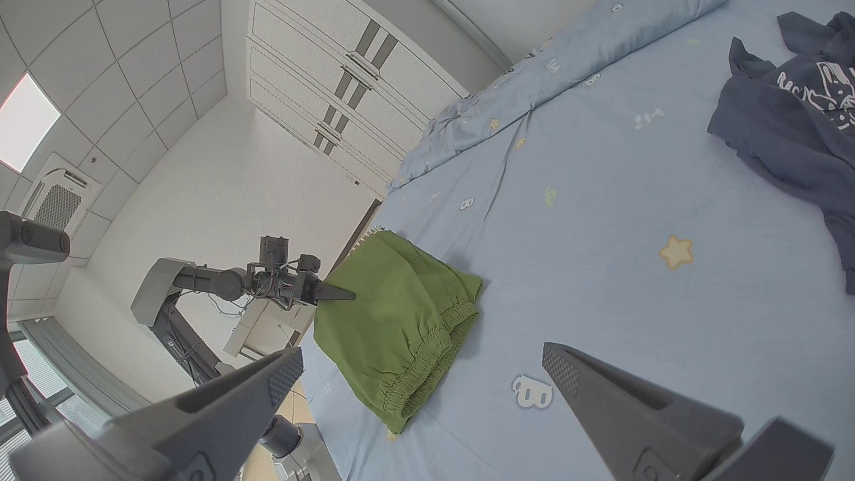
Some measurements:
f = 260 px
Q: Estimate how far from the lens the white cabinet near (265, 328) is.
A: 2721 millimeters
